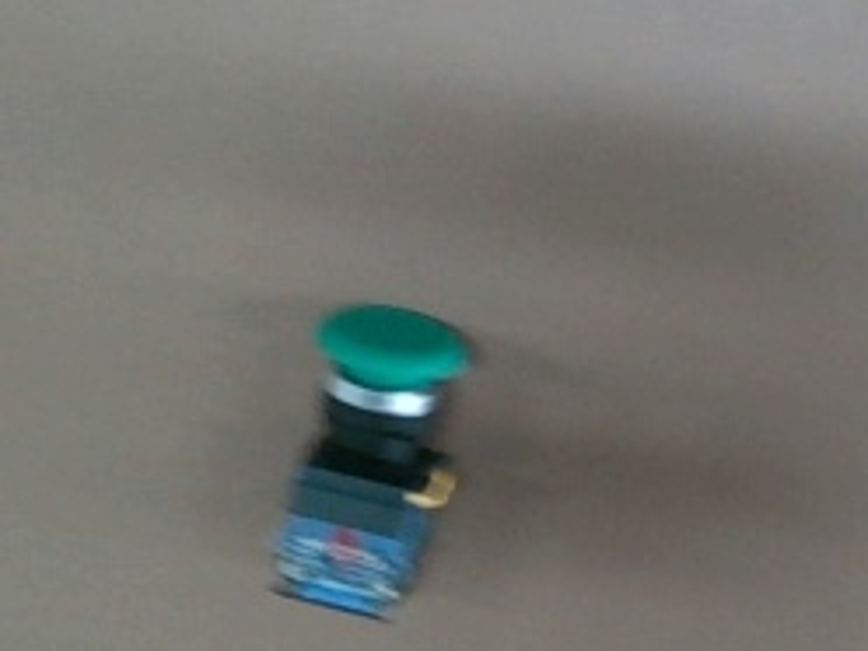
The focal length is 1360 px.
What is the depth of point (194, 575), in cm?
39.5
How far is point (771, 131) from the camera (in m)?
0.356
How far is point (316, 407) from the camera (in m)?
0.382
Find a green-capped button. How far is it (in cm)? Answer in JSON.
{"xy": [393, 348], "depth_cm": 35.1}
